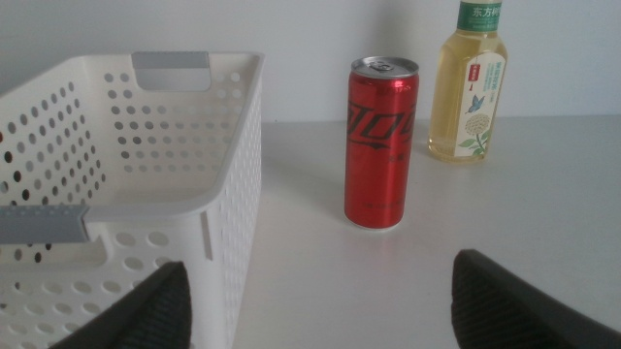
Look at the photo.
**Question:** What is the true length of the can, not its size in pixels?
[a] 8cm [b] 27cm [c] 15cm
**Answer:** c

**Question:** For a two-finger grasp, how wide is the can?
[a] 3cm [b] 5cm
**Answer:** b

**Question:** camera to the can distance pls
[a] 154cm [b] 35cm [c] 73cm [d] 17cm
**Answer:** b

